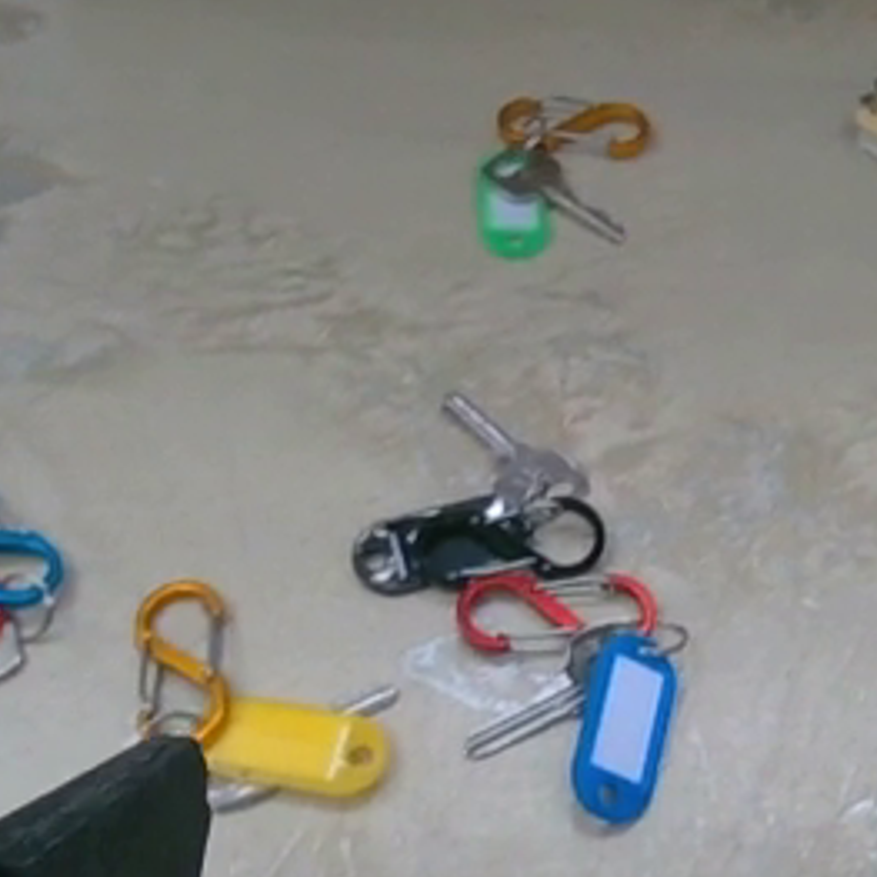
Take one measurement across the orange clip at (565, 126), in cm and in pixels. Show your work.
Physical size ~ 5.2 cm
Edge pixels: (498, 123), (651, 132)
Apparent size = sqrt((651 - 498)**2 + (132 - 123)**2) = 153 px
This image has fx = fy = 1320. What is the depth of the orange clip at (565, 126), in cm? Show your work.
Depth = focal length * physical size / apparent size = 1320 * 5.2 / 153 = 44.9 cm
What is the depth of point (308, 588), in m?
0.35
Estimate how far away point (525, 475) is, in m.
0.37
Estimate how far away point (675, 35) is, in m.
0.47
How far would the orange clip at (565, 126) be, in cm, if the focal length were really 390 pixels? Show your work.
Depth = focal length * physical size / apparent size = 390 * 5.2 / 153 = 13.3 cm
